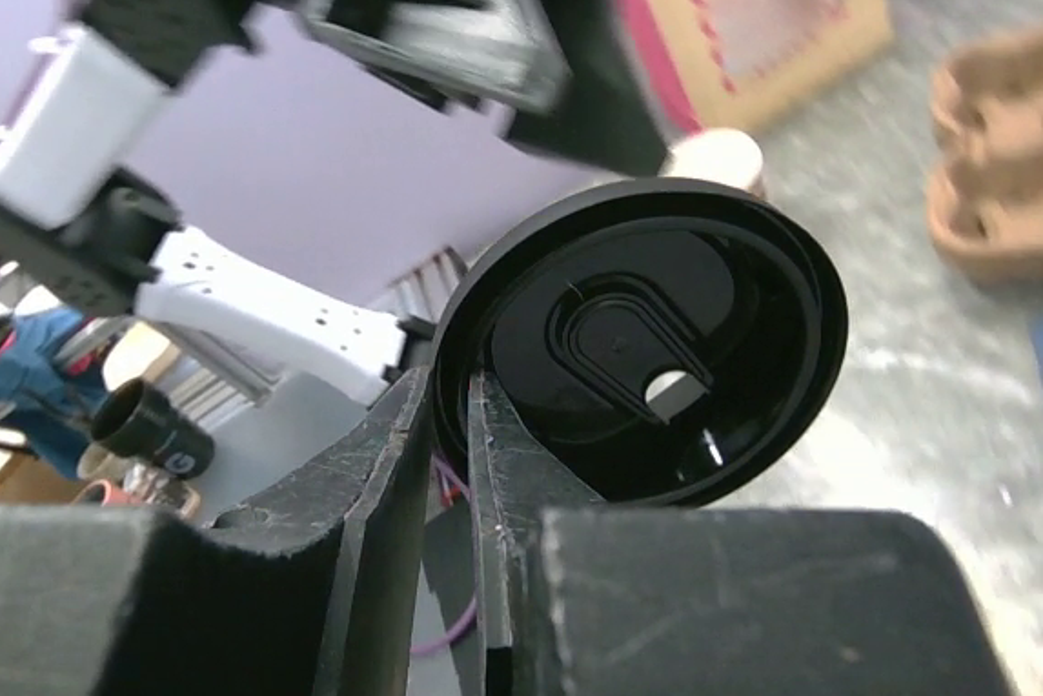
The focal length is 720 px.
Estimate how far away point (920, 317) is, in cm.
52.9
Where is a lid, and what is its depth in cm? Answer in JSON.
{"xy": [656, 321], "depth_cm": 15.6}
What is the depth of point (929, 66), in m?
0.67
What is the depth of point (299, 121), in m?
0.75
